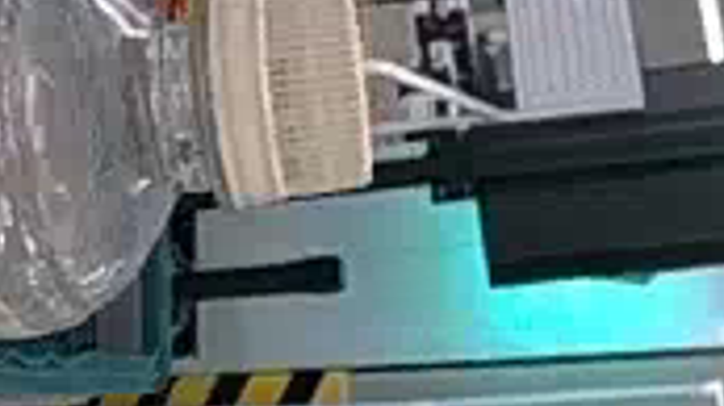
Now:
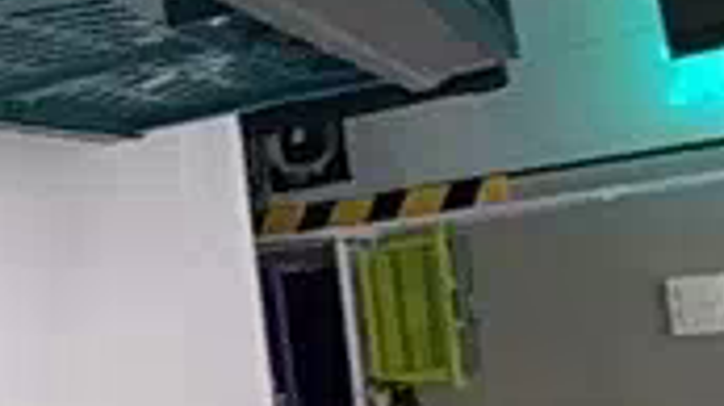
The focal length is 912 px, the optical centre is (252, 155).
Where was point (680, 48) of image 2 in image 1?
[497, 279]
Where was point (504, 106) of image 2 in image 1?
[346, 307]
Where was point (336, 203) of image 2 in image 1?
[178, 381]
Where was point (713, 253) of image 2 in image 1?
out of view
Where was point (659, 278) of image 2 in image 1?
out of view
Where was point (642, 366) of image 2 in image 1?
out of view
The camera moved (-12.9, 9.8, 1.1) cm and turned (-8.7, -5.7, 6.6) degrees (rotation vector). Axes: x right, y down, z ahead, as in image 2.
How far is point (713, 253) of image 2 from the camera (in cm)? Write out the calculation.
Same point in image 1: out of view, so can't triangulate
Estimated depth: about 199.3 cm
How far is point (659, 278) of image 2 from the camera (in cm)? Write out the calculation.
Same point in image 1: out of view, so can't triangulate
Estimated depth: about 203.4 cm
